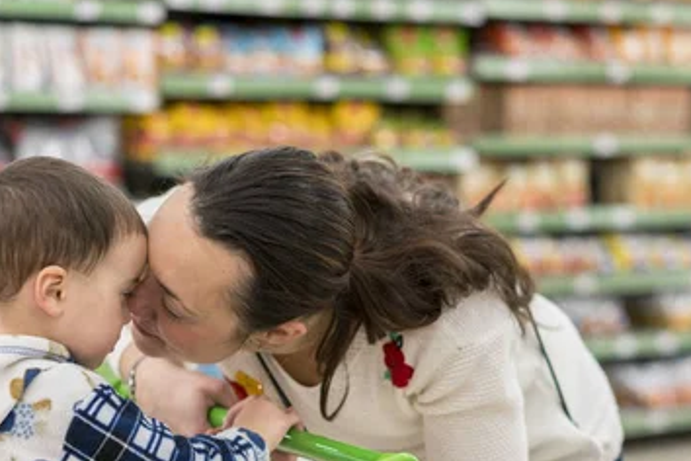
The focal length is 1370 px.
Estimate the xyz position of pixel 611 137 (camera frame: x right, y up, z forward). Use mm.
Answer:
(1063, 370, 5492)

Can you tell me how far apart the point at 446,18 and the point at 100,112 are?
132 centimetres

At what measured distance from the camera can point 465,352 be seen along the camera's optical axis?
1.69m

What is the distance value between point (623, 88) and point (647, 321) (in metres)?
0.98

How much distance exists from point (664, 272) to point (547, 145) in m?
0.77

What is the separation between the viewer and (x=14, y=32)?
4.25 metres

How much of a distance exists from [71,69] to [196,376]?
2.70m

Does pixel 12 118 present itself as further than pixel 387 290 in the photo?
Yes

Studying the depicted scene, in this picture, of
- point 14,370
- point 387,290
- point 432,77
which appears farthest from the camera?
point 432,77

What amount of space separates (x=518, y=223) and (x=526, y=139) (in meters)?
0.32

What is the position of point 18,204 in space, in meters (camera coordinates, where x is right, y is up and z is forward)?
(-0.34, 0.03, 1.45)

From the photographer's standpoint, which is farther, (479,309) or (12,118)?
(12,118)

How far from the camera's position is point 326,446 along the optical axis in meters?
1.50

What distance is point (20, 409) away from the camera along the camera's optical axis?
4.52 feet

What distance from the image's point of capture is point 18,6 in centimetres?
416

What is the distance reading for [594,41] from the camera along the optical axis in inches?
217

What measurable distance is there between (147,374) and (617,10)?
13.2 ft

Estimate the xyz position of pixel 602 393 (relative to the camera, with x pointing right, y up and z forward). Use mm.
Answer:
(390, -247, 2079)

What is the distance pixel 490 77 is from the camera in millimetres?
5209

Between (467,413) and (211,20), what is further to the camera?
(211,20)

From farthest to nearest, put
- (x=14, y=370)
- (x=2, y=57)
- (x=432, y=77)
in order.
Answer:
1. (x=432, y=77)
2. (x=2, y=57)
3. (x=14, y=370)

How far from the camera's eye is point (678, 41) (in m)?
5.66

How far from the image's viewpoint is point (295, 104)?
16.0 ft
